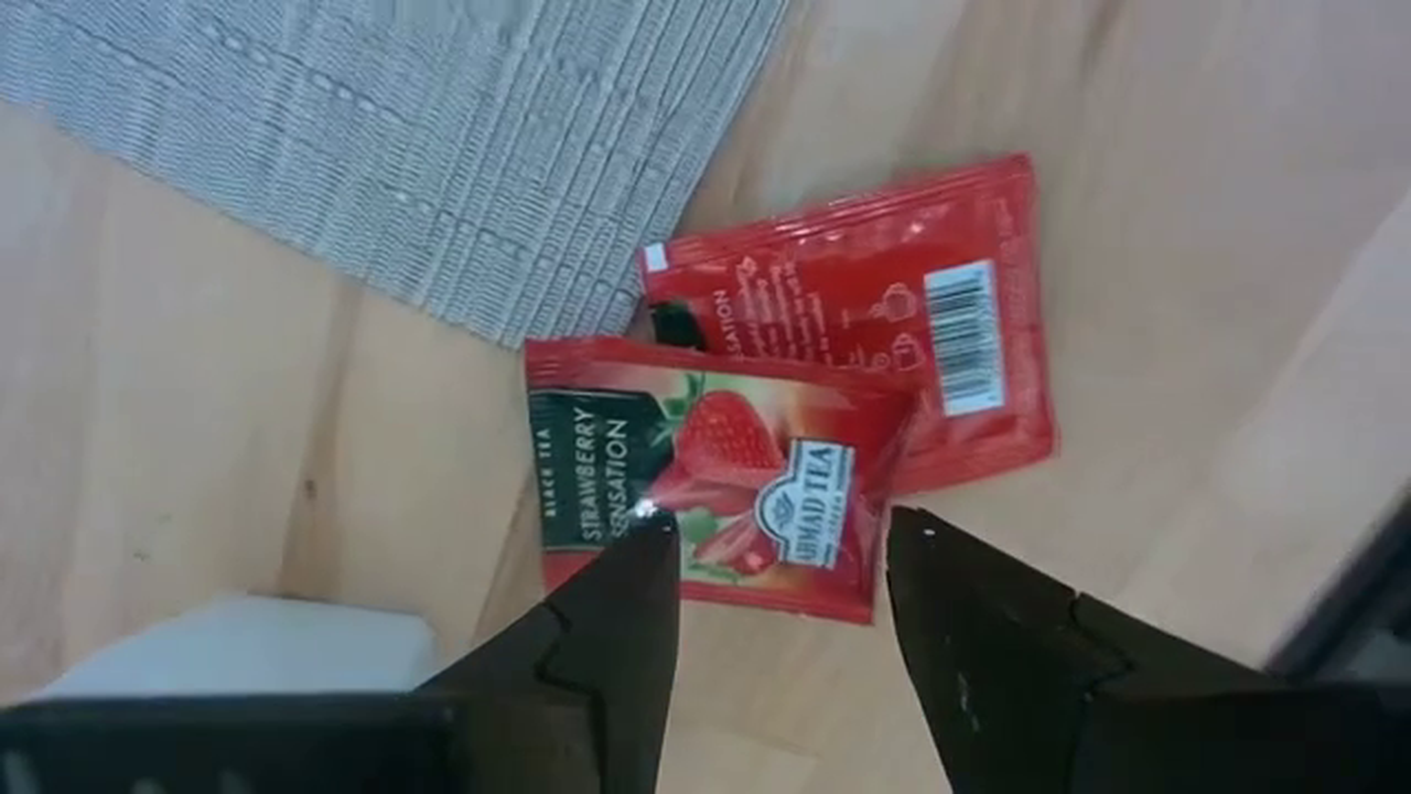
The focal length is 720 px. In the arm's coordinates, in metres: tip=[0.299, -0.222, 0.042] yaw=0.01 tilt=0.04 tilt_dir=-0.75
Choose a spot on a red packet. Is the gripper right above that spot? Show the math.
Red packet: pixel (752, 444)
Spot straight below the gripper: (760, 447)
Offset right in the image ≈ -0.002 m
Offset up in the image ≈ 0.001 m
Image right, in the arm's axes = (cos(yaw), sin(yaw)) = (cos(0.01), sin(0.01)) = (1.000, 0.010)
Image up, in the arm's axes = (-sin(yaw), cos(yaw)) = (-0.010, 1.000)
Move = offset right · image right + offset up · image up = -0.002 · (1.000, 0.010) + 0.001 · (-0.010, 1.000) = (-0.002, 0.001) m
New position = tip + move = (0.299, -0.222) + (-0.002, 0.001) = (0.297, -0.221) m
Distance to move = √((-0.002)² + 0.001²) = 0.002 m
Lined up (within 0.02 m)? 0.002 < 0.02, so yes
